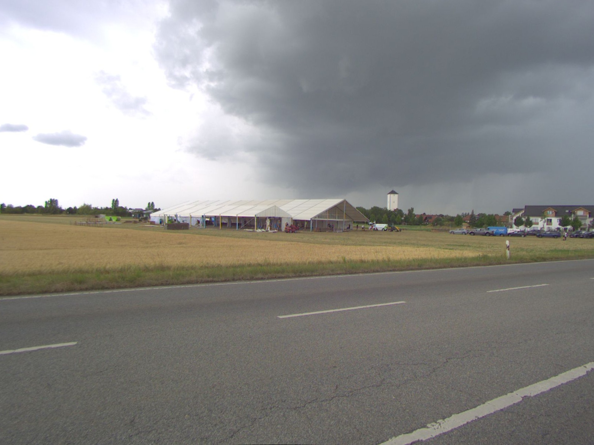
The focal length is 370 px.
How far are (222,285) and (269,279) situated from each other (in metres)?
1.50

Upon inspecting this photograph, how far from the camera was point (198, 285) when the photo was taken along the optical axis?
8721 millimetres

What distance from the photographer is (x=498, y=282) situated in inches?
410

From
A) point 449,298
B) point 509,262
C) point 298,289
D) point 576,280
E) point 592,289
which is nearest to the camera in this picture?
point 449,298

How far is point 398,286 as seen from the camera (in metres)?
9.25

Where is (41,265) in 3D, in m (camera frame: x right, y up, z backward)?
(-7.95, -1.28, -10.95)

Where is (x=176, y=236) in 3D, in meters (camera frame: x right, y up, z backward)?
(-11.16, -1.26, -33.37)

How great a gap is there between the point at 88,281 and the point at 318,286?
5.42 meters

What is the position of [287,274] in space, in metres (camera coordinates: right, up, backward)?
(-0.31, -1.51, -10.94)

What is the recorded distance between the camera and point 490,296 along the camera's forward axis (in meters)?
8.21

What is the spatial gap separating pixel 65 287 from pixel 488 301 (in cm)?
909

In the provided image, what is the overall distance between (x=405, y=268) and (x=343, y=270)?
8.20ft

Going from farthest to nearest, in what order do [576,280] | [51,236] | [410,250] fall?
[51,236]
[410,250]
[576,280]

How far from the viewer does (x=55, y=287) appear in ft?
25.7

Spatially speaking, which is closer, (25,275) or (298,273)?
(25,275)

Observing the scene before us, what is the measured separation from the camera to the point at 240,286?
877 centimetres

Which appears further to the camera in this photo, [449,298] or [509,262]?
[509,262]

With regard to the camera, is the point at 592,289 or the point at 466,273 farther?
the point at 466,273

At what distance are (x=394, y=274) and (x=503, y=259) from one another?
29.0ft

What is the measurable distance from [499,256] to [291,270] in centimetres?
1185

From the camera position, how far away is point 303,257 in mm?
15997

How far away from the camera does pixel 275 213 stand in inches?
3041

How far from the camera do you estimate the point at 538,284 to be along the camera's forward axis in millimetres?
10108
